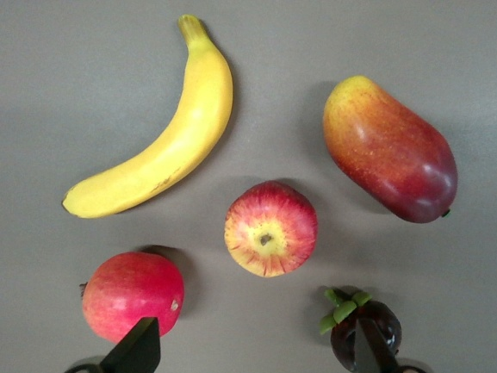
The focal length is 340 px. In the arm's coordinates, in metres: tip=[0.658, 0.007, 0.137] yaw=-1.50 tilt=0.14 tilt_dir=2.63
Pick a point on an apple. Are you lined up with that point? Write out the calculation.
Apple: at (270, 228)
Where the gripper would land: (272, 274)
Gap right in the picture ≈ -0.001 m
Gap up in the picture ≈ 0.034 m
Picture right, in the arm's axes = (cos(yaw), sin(yaw)) = (cos(-1.50), sin(-1.50)) = (0.071, -0.997)
Picture up, in the arm's axes = (-sin(yaw), cos(yaw)) = (0.997, 0.071)
Move = gap right · picture right + gap up · picture up = -0.001 · (0.071, -0.997) + 0.034 · (0.997, 0.071) = (0.034, 0.003) m
Target = tip + move = (0.658, 0.007) + (0.034, 0.003) = (0.692, 0.010) m
Length of the move = √(0.034² + 0.003²) = 0.034 m
Lined up (within 0.02 m)? 0.034 ≥ 0.02, so no
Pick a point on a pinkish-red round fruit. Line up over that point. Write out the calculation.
Pinkish-red round fruit: at (136, 284)
Where the gripper would land: (272, 274)
Gap right in the picture ≈ -0.106 m
Gap up in the picture ≈ -0.012 m
Picture right, in the arm's axes = (cos(yaw), sin(yaw)) = (cos(-1.50), sin(-1.50)) = (0.071, -0.997)
Picture up, in the arm's axes = (-sin(yaw), cos(yaw)) = (0.997, 0.071)
Move = gap right · picture right + gap up · picture up = -0.106 · (0.071, -0.997) + (-0.012) · (0.997, 0.071) = (-0.019, 0.105) m
Target = tip + move = (0.658, 0.007) + (-0.019, 0.105) = (0.639, 0.112) m
Length of the move = √((-0.019)² + 0.105²) = 0.107 m
Lined up before the move (within 0.02 m)? 0.107 ≥ 0.02, so no
